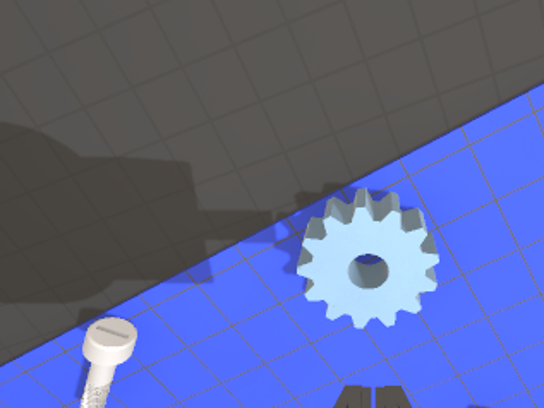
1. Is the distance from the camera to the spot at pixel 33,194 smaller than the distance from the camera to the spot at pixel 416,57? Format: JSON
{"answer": false}
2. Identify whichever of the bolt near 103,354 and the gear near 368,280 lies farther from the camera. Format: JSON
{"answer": "bolt"}
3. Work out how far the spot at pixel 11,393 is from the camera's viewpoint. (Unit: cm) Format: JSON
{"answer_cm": 25.3}
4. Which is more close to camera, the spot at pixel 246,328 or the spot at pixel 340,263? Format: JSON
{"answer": "spot at pixel 340,263"}
